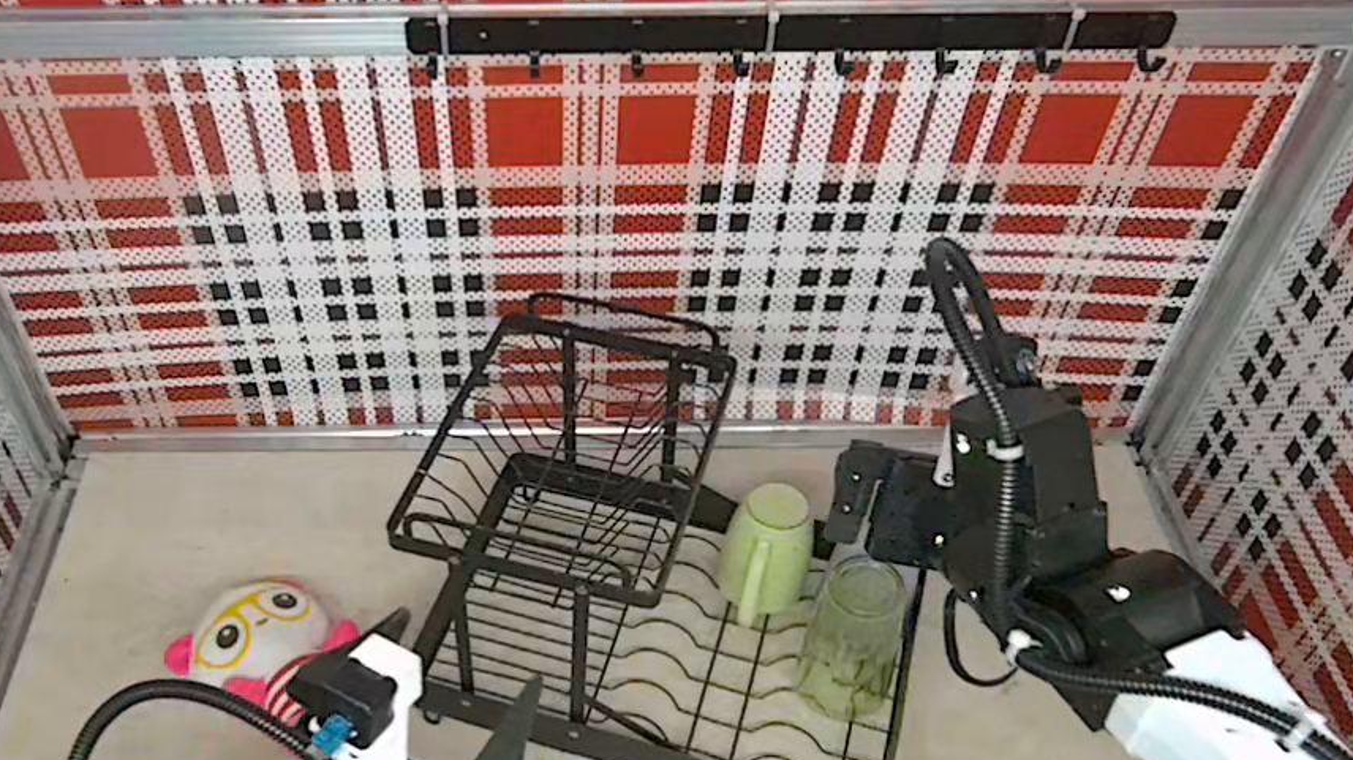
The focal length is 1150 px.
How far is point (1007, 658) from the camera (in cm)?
57.2
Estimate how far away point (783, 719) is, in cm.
100.3
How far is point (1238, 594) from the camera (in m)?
1.13
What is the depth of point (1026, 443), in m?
0.56
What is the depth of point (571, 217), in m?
1.09
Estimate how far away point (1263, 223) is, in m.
1.03
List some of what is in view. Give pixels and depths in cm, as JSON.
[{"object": "black wire dish rack", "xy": [579, 605], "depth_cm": 82.3}]
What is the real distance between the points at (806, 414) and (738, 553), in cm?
32.6
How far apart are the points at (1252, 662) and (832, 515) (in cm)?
26.2
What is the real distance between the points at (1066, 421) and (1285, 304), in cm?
66.9
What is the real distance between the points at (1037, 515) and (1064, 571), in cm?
3.1
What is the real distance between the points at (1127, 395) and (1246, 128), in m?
0.31
